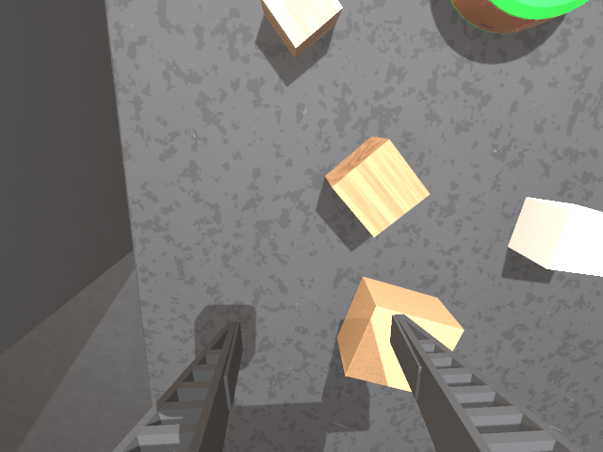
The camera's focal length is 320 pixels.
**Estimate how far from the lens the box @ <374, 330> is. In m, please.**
0.204 m

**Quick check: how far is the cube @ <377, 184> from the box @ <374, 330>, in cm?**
9.4 cm

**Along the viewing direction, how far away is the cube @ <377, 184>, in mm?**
177 mm

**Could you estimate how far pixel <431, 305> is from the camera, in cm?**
22.7 cm

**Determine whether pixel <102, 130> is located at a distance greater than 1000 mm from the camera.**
nope

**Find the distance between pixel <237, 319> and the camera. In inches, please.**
9.7 in

